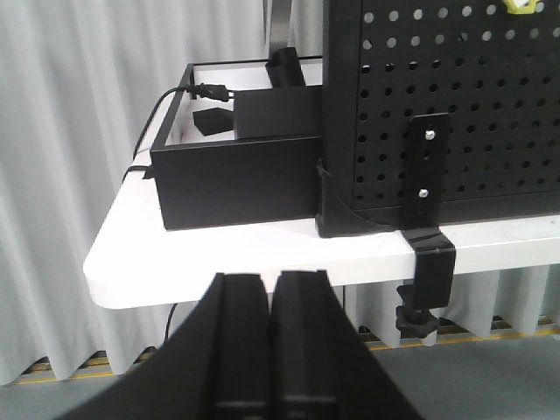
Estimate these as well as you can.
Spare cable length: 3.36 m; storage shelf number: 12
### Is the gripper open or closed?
The gripper looks closed, with its fingers together.

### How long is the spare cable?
The spare cable is 3.36 m long.

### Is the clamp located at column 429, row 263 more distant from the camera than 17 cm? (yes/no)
yes

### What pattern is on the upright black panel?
The upright black panel has a regular grid of small holes.

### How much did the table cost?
Can't tell from the photo.

